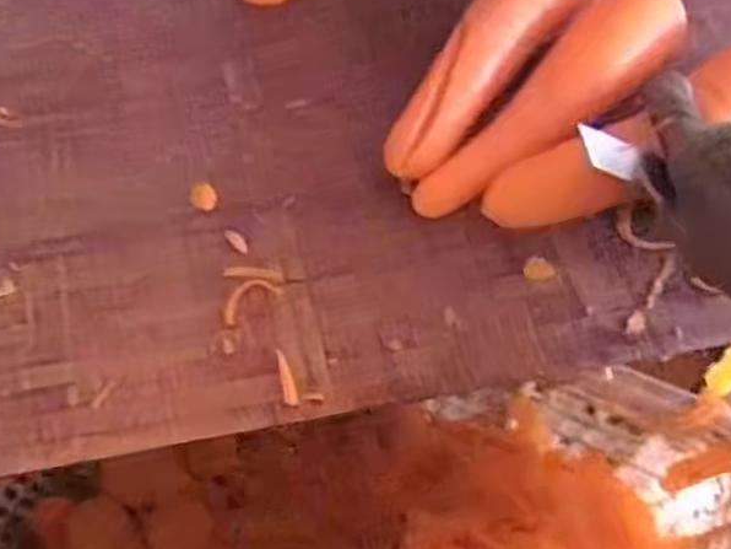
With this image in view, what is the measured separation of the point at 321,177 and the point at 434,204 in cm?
7.2

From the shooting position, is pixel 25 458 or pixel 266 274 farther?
pixel 266 274

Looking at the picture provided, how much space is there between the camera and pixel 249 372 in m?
0.422

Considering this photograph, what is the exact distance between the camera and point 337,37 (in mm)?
546

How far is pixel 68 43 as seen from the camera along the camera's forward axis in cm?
53.9

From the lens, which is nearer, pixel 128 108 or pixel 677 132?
pixel 677 132

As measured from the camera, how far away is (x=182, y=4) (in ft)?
1.860

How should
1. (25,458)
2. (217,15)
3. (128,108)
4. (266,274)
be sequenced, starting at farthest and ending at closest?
(217,15) > (128,108) > (266,274) > (25,458)

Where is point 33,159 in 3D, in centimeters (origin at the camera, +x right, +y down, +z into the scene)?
(-21.0, -7.3, 48.2)

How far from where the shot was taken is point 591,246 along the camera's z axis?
46.8 centimetres

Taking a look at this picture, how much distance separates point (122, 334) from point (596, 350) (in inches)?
10.17

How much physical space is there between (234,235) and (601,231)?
8.36 inches

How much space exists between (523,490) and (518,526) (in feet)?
0.091

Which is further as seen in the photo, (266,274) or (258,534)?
(258,534)

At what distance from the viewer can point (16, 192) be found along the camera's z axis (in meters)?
0.472

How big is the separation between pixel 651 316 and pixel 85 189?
13.31 inches

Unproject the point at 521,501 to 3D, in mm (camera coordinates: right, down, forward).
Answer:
(113, 167, 599)

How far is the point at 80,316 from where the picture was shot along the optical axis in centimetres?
43.4

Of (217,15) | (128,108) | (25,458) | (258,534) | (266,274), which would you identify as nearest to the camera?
(25,458)

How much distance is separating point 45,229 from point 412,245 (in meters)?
0.220

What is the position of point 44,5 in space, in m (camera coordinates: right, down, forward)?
(-0.235, -0.197, 0.559)

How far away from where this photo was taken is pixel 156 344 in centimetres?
42.7

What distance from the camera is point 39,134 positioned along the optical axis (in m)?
0.493
